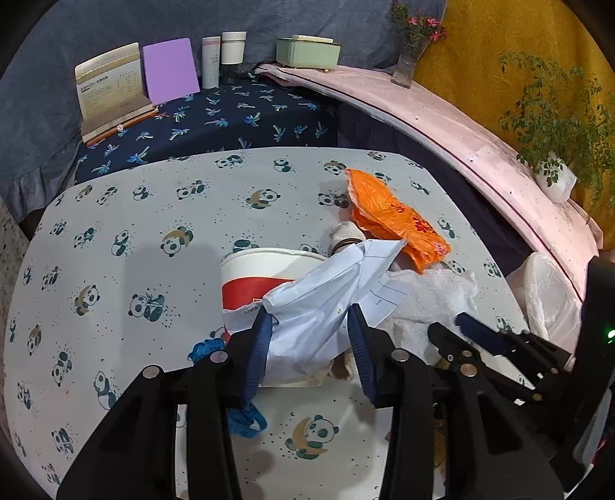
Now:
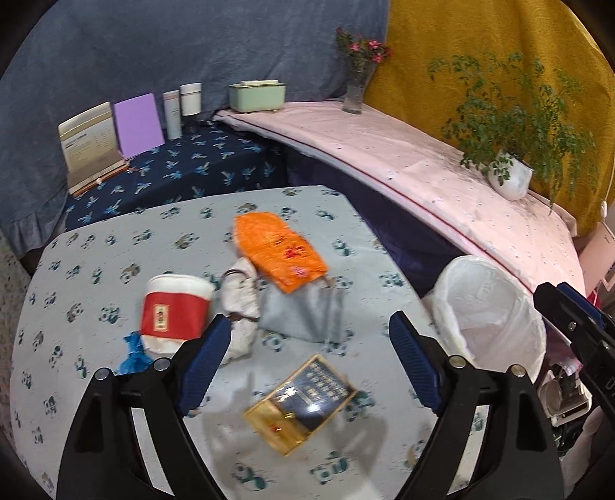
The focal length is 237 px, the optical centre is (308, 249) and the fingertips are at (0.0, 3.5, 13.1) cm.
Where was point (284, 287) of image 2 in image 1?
[420, 264]
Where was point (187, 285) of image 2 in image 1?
[301, 264]
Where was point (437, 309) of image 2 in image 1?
[531, 303]
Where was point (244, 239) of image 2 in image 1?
[363, 200]
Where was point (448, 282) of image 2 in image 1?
[535, 276]
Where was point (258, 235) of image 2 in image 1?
[373, 199]
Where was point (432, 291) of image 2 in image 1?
[522, 285]
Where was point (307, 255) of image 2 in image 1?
[433, 231]
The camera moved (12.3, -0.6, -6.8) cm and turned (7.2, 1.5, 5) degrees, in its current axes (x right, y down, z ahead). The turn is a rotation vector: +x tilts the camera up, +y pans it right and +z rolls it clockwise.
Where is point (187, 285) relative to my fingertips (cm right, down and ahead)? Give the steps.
Match in image 1: (301, 264)
Lens distortion: too large to triangulate
Estimated depth ≈ 22.0 cm
Right of the camera ≈ -12.4 cm
Down from the camera ≈ 3.6 cm
From the fingertips = (right, down, depth) - fingertips = (-12.4, 3.6, 22.0) - (0.0, 3.5, 13.1) = (-12.4, 0.1, 8.9) cm
If I closed now, would that point be between the fingertips? no
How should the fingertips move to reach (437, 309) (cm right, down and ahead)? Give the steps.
Match in image 1: (531, 303)
Lens distortion: too large to triangulate
Estimated depth ≈ 26.2 cm
Right of the camera ≈ 16.4 cm
Down from the camera ≈ 7.6 cm
From the fingertips = (right, down, depth) - fingertips = (16.4, 7.6, 26.2) - (0.0, 3.5, 13.1) = (16.4, 4.1, 13.1) cm
If I closed now, would that point be between the fingertips? no
